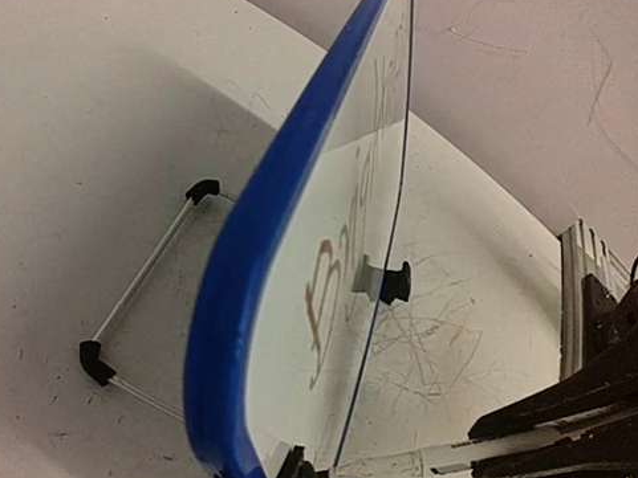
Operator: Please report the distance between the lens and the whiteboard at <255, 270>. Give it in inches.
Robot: Looks like 1.7in.
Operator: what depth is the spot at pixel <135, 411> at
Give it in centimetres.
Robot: The spot at pixel <135, 411> sits about 20.7cm away.
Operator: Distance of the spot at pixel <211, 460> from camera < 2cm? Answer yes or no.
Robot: no
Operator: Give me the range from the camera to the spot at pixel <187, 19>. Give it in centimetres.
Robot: It's 44.1cm away.
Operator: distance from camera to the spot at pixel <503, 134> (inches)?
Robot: Close to 21.3in.
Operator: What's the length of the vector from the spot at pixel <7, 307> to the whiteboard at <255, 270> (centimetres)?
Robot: That's roughly 22.8cm.
